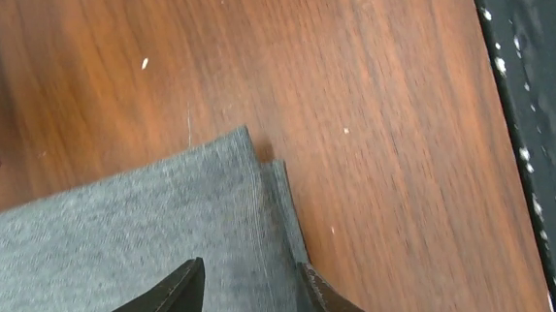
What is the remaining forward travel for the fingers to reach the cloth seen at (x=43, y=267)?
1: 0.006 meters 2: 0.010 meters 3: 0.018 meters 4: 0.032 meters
4

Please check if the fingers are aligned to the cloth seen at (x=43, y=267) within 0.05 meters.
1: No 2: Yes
1

